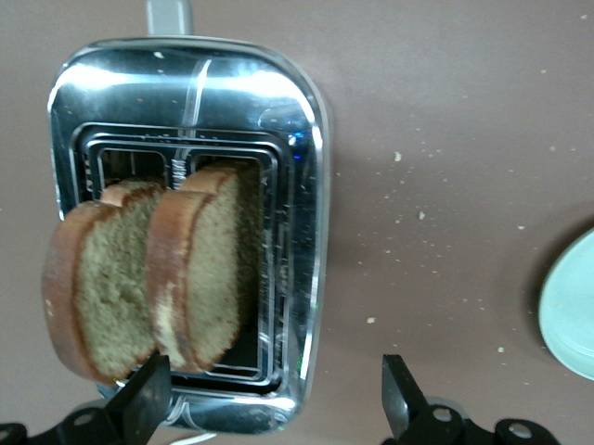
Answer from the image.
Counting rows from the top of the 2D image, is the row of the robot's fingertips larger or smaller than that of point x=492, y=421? Smaller
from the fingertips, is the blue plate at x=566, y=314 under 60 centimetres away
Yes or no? Yes
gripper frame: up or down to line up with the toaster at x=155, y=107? Up
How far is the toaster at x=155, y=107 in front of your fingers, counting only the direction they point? About 2 centimetres
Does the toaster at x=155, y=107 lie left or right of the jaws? Left
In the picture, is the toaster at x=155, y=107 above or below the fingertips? Above
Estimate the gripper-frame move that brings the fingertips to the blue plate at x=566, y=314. 29 centimetres to the right, then 5 centimetres down, then 21 centimetres forward
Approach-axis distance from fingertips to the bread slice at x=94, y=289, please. About 1 centimetre
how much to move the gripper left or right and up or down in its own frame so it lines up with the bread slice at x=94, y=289 9 centimetres to the left, then 3 centimetres up
